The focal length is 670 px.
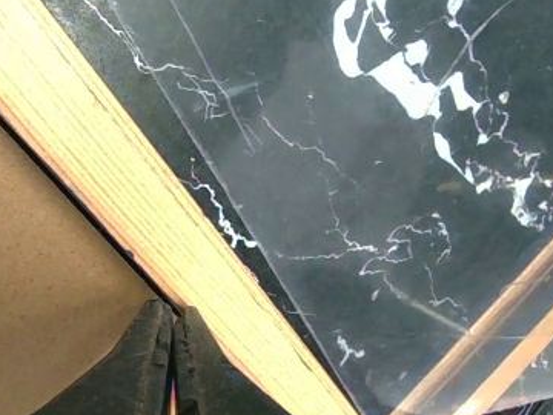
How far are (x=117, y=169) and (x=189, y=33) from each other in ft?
0.113

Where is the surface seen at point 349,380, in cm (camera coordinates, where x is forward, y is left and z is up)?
(22.0, -2.3, -5.7)

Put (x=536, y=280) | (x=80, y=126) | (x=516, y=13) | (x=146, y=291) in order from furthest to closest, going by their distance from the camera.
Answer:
(x=536, y=280), (x=516, y=13), (x=146, y=291), (x=80, y=126)

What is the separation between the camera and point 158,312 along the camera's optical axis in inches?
5.26

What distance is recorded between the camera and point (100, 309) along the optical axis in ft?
0.485

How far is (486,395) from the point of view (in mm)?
273

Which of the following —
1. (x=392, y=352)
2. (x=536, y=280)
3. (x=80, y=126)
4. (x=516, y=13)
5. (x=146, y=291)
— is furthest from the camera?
(x=536, y=280)

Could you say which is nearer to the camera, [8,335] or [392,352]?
[8,335]

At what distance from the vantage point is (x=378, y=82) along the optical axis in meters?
0.183

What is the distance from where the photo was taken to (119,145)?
0.439ft

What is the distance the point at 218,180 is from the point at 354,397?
0.330ft

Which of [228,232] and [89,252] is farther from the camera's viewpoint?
[228,232]

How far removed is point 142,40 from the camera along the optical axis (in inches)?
5.49

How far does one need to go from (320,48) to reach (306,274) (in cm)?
6.3

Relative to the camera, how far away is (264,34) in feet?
0.515

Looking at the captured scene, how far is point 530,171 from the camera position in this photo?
0.782 ft

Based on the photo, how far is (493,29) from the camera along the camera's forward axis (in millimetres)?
204

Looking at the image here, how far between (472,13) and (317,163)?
0.205 ft

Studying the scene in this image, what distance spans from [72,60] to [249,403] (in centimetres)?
7.5

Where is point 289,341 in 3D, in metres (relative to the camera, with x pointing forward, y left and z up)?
(0.188, -0.003, -0.038)

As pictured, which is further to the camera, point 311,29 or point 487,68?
point 487,68

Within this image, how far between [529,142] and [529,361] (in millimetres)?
101

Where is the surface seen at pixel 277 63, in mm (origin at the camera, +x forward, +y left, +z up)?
(162, 0, 34)
